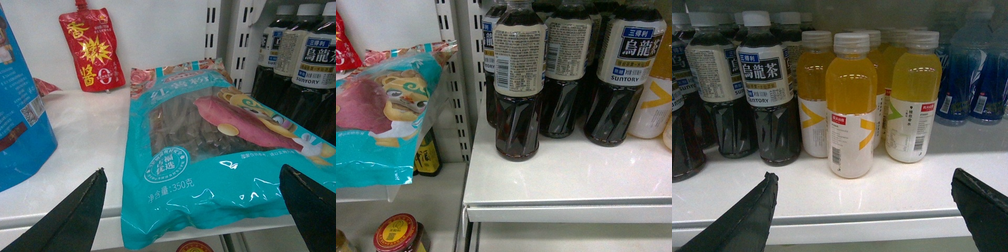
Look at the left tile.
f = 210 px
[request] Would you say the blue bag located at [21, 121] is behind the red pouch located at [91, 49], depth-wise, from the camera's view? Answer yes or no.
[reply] no
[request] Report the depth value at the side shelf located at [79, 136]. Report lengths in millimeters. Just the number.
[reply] 291
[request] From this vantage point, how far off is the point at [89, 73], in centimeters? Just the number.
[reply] 42.1
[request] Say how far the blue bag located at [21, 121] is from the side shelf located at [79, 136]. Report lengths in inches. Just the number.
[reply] 3.4
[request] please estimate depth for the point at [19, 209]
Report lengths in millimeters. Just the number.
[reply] 188
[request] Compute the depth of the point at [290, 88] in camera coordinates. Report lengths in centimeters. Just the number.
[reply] 34.8
